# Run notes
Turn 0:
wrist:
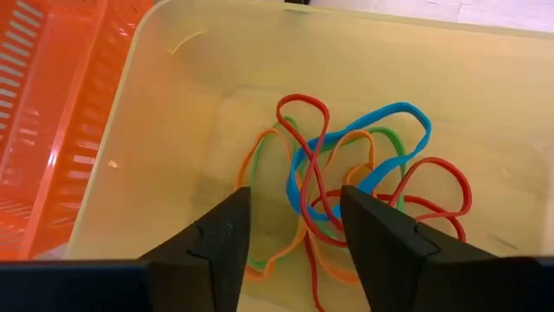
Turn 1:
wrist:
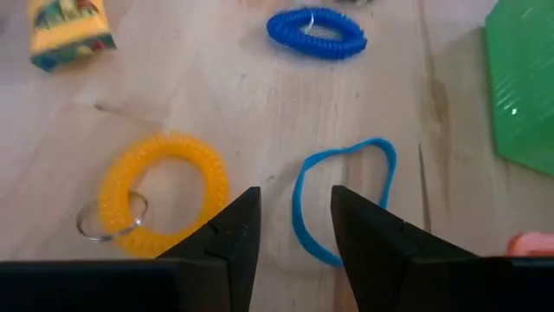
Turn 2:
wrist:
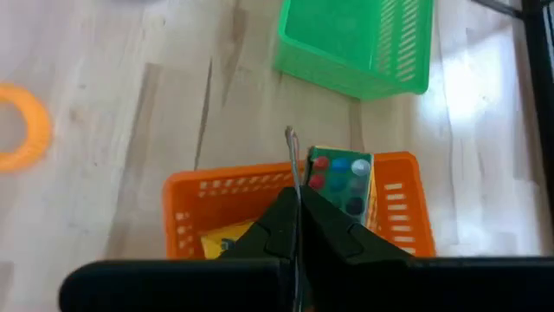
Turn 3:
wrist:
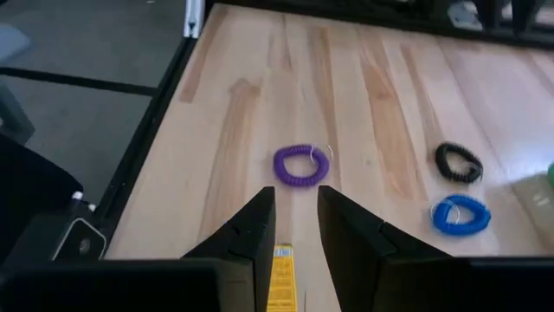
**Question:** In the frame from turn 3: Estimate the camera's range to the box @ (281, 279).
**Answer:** From where the picture was taken, the box @ (281, 279) is about 20cm away.

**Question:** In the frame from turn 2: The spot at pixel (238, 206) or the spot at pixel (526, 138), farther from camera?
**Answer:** Comparing the spot at pixel (526, 138) and the spot at pixel (238, 206), the more distant object is the spot at pixel (526, 138).

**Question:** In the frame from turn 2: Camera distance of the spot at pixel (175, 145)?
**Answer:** The spot at pixel (175, 145) has a depth from the camera of 19cm.

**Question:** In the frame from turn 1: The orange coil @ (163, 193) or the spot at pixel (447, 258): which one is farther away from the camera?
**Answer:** Between the orange coil @ (163, 193) and the spot at pixel (447, 258), the more distant from the lens is the orange coil @ (163, 193).

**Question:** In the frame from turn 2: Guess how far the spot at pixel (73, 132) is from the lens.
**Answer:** As far as I can tell, the spot at pixel (73, 132) is 18cm from the camera.

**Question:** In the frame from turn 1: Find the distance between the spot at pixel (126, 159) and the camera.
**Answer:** The distance from the camera to the spot at pixel (126, 159) is 11cm.

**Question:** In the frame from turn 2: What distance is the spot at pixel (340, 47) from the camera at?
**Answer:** The camera is separated from the spot at pixel (340, 47) by 25cm.

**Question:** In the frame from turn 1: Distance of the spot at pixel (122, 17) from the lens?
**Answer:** The distance between the lens and the spot at pixel (122, 17) is 15cm.

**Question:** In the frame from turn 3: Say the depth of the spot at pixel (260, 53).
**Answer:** The spot at pixel (260, 53) has a depth from the camera of 39cm.

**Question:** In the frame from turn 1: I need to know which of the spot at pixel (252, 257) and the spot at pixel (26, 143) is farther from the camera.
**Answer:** Of the spot at pixel (252, 257) and the spot at pixel (26, 143), the more distant from the viewpoint is the spot at pixel (26, 143).

